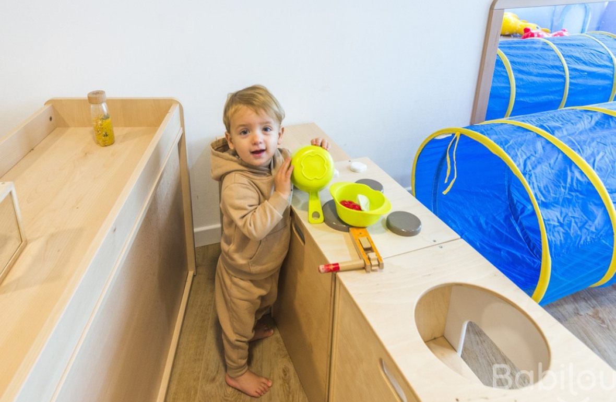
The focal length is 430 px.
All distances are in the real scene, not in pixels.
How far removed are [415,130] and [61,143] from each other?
1.44 m

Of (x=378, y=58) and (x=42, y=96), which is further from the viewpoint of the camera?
(x=378, y=58)

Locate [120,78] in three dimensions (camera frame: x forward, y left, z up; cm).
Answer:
(143, 62, 41)

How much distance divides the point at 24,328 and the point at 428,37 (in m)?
1.71

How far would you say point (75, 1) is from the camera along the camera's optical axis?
1.29m

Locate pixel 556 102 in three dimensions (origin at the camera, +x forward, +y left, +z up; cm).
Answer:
(217, -124, 50)

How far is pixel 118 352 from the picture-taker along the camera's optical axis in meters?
0.86

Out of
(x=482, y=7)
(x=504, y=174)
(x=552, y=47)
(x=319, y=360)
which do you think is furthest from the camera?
(x=552, y=47)

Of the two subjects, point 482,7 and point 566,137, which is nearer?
point 566,137

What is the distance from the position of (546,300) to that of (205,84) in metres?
1.34

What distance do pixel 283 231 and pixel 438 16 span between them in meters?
1.23

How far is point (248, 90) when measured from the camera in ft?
3.37

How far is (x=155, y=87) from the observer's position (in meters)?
1.48

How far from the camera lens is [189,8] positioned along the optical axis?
4.59ft

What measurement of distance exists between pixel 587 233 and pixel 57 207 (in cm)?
145

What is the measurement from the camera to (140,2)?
1348 millimetres

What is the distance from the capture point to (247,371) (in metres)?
1.27

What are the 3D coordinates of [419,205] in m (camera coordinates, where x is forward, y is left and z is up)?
(1.08, -0.28, -0.01)

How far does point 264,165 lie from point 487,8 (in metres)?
1.37

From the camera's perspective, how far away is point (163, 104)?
1327 mm

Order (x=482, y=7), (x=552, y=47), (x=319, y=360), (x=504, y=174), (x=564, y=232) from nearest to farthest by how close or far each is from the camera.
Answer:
(x=319, y=360) → (x=564, y=232) → (x=504, y=174) → (x=482, y=7) → (x=552, y=47)

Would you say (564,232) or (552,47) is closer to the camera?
(564,232)

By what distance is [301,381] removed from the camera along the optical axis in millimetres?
1268
